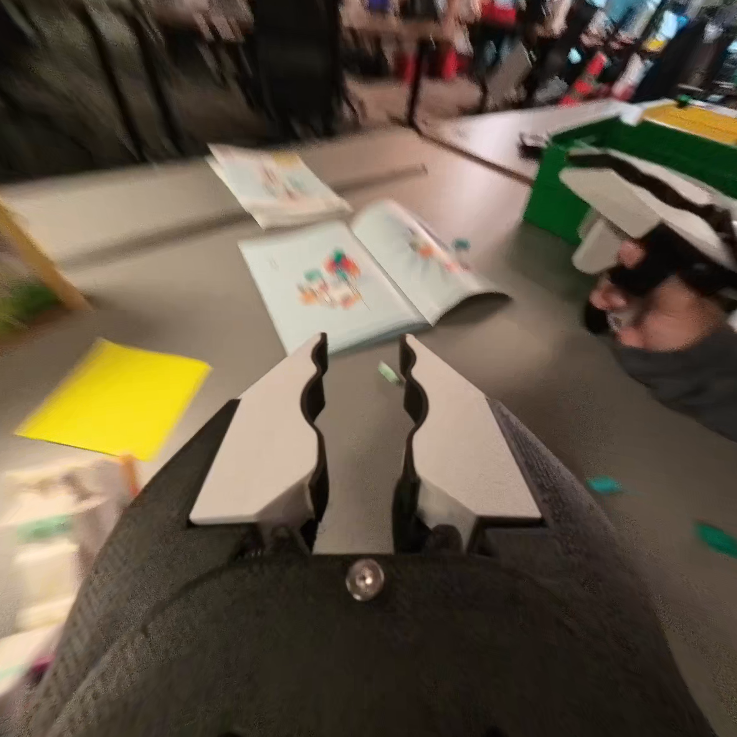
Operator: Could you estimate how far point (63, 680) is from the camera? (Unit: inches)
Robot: 1.7 in.
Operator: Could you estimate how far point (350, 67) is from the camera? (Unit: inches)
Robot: 108.6 in.
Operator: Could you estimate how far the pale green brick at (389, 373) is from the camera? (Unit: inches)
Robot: 9.3 in.
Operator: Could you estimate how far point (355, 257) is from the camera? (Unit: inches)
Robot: 12.7 in.
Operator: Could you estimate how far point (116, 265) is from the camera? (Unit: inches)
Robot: 11.4 in.
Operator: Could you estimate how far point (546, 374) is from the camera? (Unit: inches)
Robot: 10.4 in.
